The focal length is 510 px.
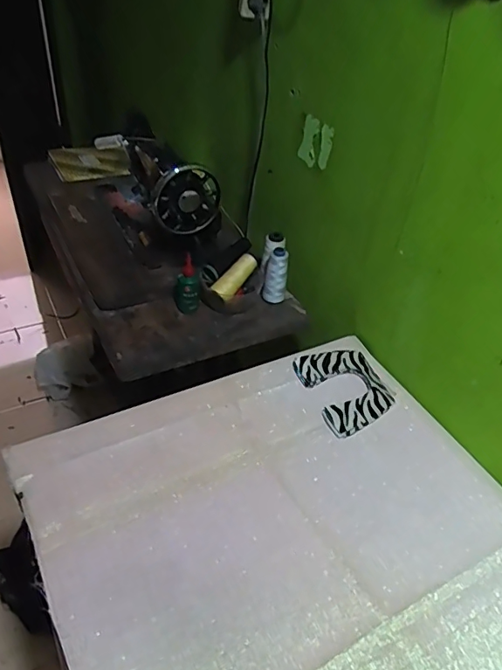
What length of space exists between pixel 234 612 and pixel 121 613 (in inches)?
5.01

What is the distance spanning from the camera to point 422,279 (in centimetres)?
79.6

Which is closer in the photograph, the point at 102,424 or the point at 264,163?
the point at 102,424

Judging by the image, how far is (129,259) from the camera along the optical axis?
1101mm

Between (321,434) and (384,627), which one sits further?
(321,434)

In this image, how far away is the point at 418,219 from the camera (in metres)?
0.765

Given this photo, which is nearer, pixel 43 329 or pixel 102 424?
pixel 102 424

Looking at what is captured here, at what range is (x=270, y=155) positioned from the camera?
1.086 metres

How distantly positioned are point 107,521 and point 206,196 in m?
0.619

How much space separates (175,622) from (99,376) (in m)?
1.220

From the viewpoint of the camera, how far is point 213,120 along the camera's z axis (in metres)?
1.263

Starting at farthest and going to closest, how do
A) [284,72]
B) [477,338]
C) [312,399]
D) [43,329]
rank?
[43,329] → [284,72] → [312,399] → [477,338]

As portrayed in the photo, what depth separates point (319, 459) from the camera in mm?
760

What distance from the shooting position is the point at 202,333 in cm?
96.3

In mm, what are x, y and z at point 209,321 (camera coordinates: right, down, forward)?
(-80, -27, 982)

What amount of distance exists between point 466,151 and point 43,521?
71.6 cm

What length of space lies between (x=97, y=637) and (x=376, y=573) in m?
0.334

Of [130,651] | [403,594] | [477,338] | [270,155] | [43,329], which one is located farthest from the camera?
[43,329]

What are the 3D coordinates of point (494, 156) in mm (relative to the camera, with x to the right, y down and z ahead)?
(298, -218, 625)

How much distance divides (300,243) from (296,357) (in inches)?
10.94

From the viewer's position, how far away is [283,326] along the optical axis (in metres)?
1.005

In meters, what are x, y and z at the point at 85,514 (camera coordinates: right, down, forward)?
(-0.213, 0.233, 0.661)

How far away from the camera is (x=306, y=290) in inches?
40.87
